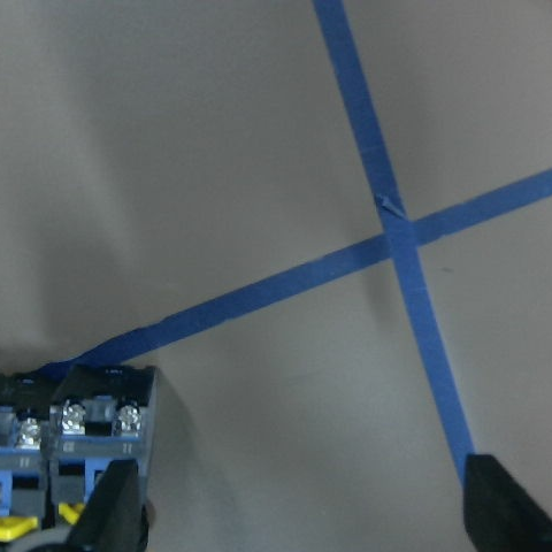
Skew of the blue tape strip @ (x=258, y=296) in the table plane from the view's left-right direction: 20 deg
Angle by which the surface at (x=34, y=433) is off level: 18 deg
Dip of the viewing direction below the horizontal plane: 77 deg
